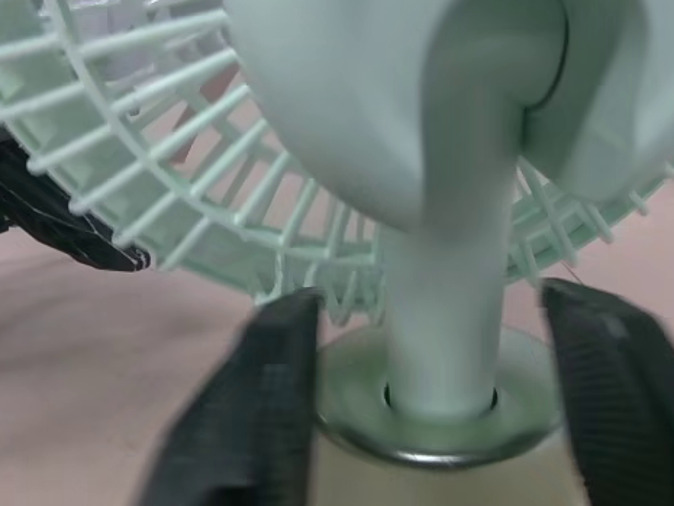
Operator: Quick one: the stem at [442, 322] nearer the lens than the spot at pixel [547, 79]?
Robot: no
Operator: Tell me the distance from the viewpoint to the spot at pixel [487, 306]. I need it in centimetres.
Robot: Approximately 8.8 cm.
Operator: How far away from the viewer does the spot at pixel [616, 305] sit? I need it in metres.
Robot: It's 0.074 m away.
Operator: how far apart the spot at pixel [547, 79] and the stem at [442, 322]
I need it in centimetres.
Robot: Around 4.0 cm, point to point.
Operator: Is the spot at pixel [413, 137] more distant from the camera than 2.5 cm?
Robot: yes
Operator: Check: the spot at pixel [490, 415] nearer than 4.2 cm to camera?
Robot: no
